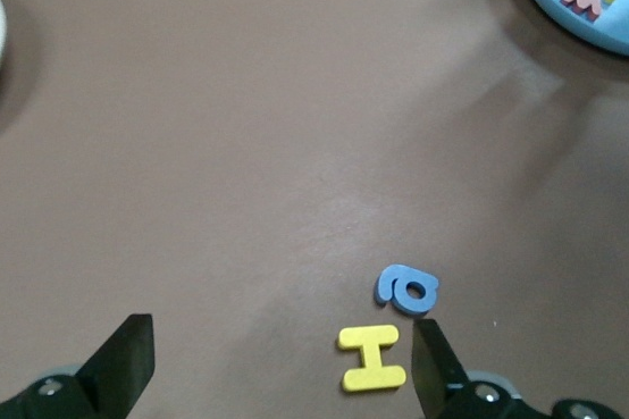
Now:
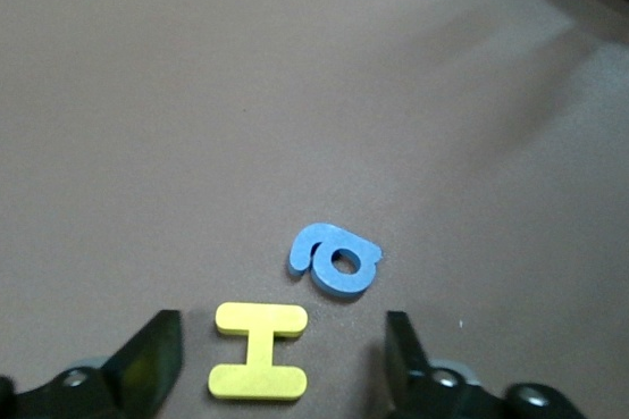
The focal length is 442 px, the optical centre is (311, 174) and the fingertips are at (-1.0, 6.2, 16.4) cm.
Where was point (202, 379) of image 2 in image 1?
[335, 381]
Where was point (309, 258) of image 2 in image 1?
[391, 290]
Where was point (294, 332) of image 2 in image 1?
[391, 342]
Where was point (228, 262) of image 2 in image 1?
[335, 297]
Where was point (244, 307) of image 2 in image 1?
[357, 329]
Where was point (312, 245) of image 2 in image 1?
[392, 281]
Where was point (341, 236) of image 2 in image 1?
[409, 272]
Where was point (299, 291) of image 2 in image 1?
[385, 313]
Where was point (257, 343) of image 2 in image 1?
[369, 353]
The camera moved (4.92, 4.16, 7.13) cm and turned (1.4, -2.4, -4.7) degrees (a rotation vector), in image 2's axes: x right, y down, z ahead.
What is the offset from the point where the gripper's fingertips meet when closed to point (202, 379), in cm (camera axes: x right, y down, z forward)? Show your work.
Same point in image 1: (335, 381)
Lens distortion: small
With the camera's turn undone = (335, 381) rotated by (-1.4, 2.4, 4.7) degrees = (336, 397)
Parallax in x = 336 − 202 = 134 px
Pixels from centre = 336 − 311 = 25 px
Depth = (focal length × move right − pixels from centre × move ahead) / parallax = (442 × 4.92 − 25 × 7.13) / 134 = (2174.64 − 178.25) / 134 = 1996.39 / 134 = 14.9 cm
Right of the camera = (x − centre x) × depth / focal length = (202 − 311) × 14.9 / 442 = -3.7 cm
Down from the camera = (y − centre y) × depth / focal length = (379 − 174) × 14.9 / 442 = 6.9 cm
From the fingertips = (right, down, depth) − fingertips = (-3.7, 6.9, 14.9) − (-1.0, 6.2, 16.4) = (-2.7, 0.7, -1.5) cm
Between the fingers? maybe
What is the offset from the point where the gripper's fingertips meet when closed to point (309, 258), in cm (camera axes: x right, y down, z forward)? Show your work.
Same point in image 1: (391, 290)
Lens distortion: small
With the camera's turn undone = (391, 290) rotated by (-1.4, 2.4, 4.7) degrees = (400, 310)
Parallax in x = 400 − 309 = 91 px
Pixels from centre = 400 − 311 = 89 px
Depth = (focal length × move right − pixels from centre × move ahead) / parallax = (442 × 4.92 − 89 × 7.13) / 91 = (2174.64 − 634.57) / 91 = 1540.07 / 91 = 16.9 cm
Right of the camera = (x − centre x) × depth / focal length = (309 − 311) × 16.9 / 442 = -0.1 cm
Down from the camera = (y − centre y) × depth / focal length = (258 − 174) × 16.9 / 442 = 3.2 cm
From the fingertips = (right, down, depth) − fingertips = (-0.1, 3.2, 16.9) − (-1.0, 6.2, 16.4) = (0.9, -3.0, 0.5) cm
Between the fingers? no
